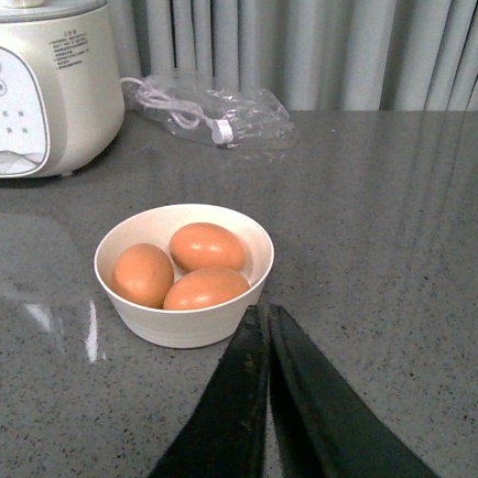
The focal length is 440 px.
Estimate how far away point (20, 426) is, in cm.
23.6
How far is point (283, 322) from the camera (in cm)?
9.1
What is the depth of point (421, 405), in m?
0.244
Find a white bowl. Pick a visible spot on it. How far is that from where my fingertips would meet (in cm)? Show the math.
Where the fingertips would meet: at (254, 317), depth ≈ 10.0 cm
White bowl: at (195, 328), depth ≈ 25.9 cm
Forward = object depth - fingertip depth = 25.9 - 10.0 = 15.9 cm
Right of the fingertips ≈ -2.2 cm
Down from the fingertips ≈ 4.2 cm
Distance = √(forward² + right² + down²) = √(15.9² + (-2.2)² + 4.2²) = 16.6 cm
